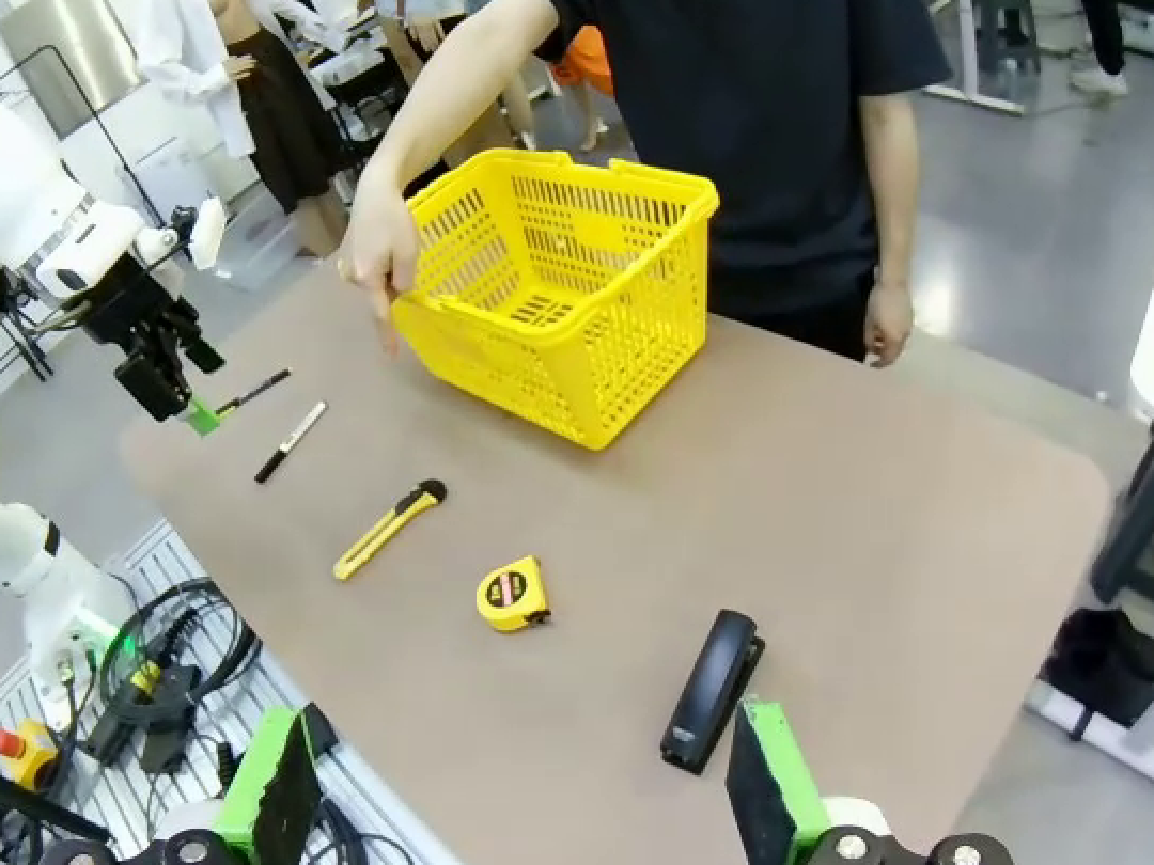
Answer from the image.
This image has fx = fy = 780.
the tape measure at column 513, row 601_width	5.9 centimeters
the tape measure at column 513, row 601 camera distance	65.6 centimeters
